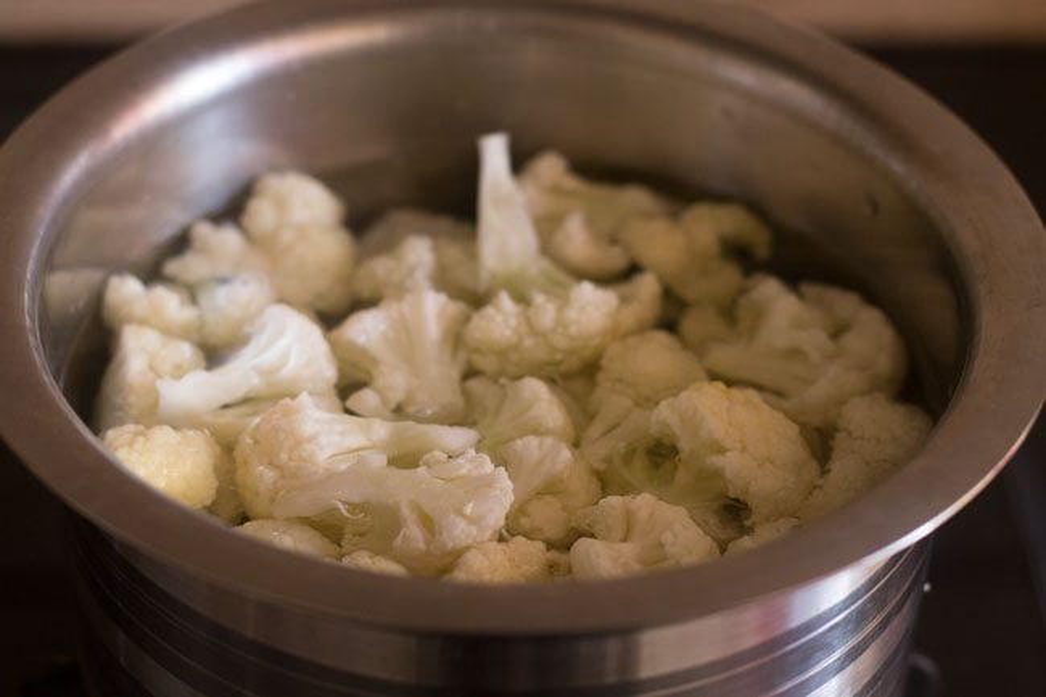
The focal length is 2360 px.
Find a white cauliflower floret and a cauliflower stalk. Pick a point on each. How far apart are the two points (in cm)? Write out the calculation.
White cauliflower floret: at (329, 449), depth ≈ 50.3 cm
Cauliflower stalk: at (255, 369), depth ≈ 53.6 cm
Gap across the image ≈ 2.6 cm
Depth gap = 53.6 - 50.3 = 3.3 cm
Distance = sqrt(gap across the image^2 + depth gap^2) = sqrt(2.6^2 + 3.3^2) = 4.2 cm
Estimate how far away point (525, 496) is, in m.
0.507
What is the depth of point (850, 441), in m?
0.521
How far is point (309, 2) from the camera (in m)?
0.578
